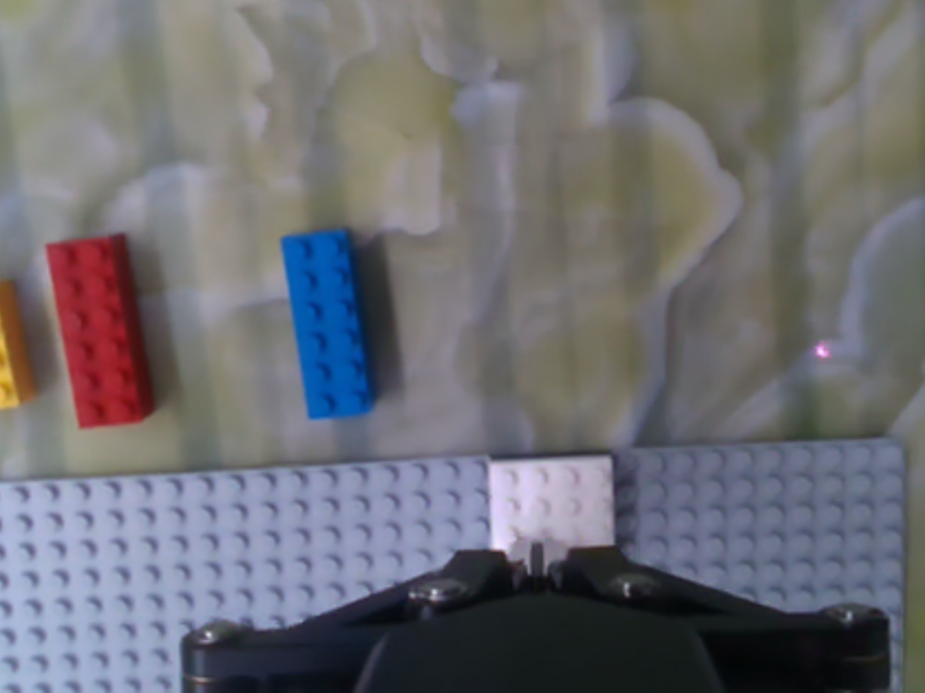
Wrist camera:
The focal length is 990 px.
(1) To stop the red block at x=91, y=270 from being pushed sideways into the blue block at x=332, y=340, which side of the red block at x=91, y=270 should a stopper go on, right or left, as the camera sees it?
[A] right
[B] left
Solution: [A]
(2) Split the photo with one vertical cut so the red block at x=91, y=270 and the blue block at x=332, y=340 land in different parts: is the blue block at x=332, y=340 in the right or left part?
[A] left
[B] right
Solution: [B]
